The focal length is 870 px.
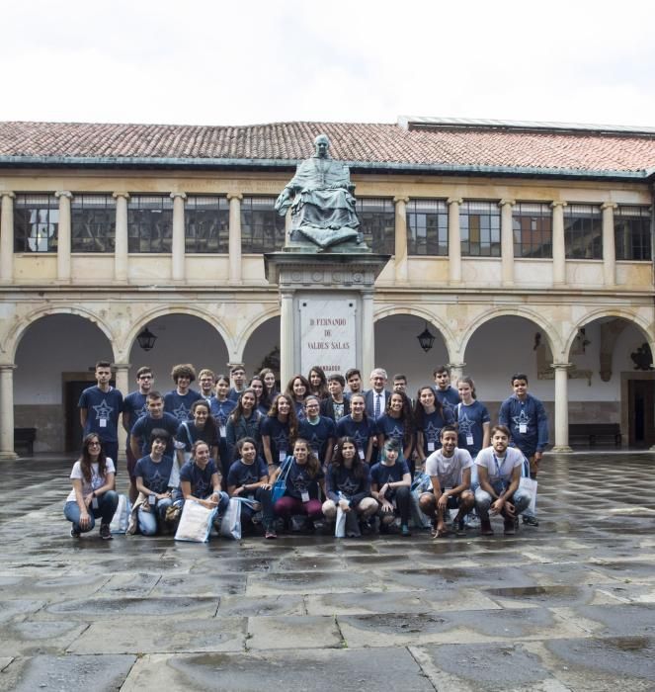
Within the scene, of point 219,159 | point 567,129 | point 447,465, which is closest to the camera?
point 447,465

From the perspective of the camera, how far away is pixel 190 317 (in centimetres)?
2512

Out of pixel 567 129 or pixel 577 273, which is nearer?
pixel 577 273

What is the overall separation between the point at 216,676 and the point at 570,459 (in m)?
17.7

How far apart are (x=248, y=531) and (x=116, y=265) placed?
16518 mm

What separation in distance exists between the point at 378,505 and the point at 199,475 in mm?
1597

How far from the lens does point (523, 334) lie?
26.3m

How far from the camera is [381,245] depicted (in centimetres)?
2353

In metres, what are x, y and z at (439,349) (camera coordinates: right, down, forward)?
(3.28, 0.10, 25.64)

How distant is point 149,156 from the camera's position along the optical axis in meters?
22.7

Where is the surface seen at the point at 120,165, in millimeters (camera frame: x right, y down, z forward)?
(-5373, -4670, 22594)

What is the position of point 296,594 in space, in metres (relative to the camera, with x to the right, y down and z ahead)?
(-0.18, 1.46, 5.13)

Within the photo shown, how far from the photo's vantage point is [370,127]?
2872 cm

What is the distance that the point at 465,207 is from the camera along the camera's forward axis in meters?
23.9

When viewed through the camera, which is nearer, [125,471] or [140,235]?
[125,471]

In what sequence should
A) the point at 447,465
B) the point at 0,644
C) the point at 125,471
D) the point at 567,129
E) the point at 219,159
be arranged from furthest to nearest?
the point at 567,129 > the point at 219,159 > the point at 125,471 > the point at 447,465 > the point at 0,644

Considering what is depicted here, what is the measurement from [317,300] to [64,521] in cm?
423

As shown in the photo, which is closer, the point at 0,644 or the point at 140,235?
the point at 0,644

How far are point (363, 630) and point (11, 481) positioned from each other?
465 inches

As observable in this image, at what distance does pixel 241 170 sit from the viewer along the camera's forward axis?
907 inches

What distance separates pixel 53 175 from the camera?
2264 centimetres

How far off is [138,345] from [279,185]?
6035mm

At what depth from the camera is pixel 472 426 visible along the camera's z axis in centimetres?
850
